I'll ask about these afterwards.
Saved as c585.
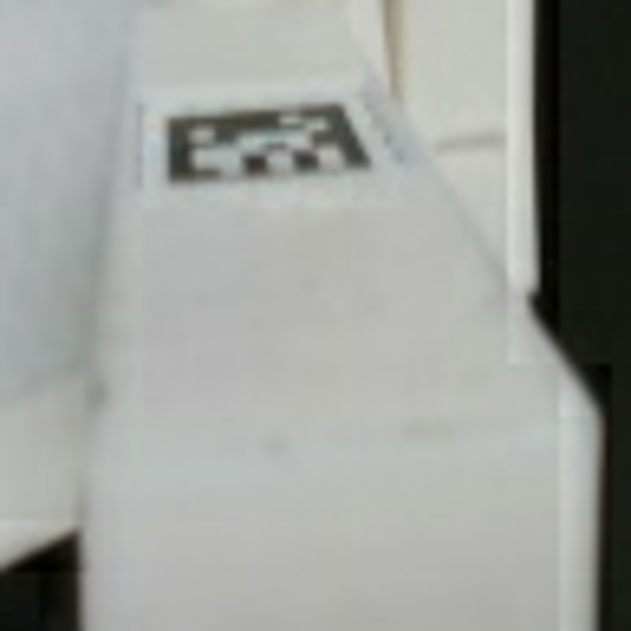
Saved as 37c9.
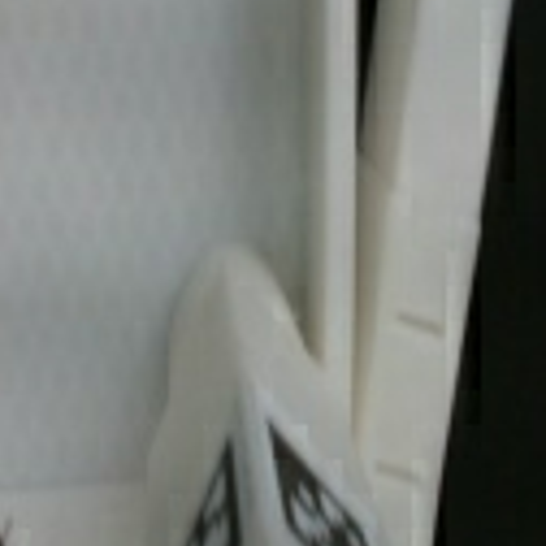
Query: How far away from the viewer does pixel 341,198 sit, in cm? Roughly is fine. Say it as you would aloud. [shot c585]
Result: Nine centimetres.
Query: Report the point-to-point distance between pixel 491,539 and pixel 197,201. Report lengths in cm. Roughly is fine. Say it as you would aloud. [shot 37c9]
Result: Ten centimetres.
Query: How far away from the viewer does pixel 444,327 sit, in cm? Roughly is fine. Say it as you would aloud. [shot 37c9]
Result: Sixteen centimetres.
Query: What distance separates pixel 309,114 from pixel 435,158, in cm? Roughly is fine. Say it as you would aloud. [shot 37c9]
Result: Three centimetres.
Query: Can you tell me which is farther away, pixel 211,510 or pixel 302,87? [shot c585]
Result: Pixel 302,87.
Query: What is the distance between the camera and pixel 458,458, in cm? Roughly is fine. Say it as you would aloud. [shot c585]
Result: Seven centimetres.
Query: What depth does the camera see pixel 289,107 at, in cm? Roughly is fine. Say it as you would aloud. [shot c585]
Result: Eleven centimetres.
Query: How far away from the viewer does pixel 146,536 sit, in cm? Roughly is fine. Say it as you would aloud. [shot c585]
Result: Seven centimetres.
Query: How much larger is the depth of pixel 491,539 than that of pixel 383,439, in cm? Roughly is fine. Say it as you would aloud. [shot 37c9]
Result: Four centimetres.
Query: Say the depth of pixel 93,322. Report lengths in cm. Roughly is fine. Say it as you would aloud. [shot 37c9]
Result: Eighteen centimetres.
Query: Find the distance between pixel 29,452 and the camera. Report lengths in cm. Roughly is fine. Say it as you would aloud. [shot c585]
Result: Eighteen centimetres.
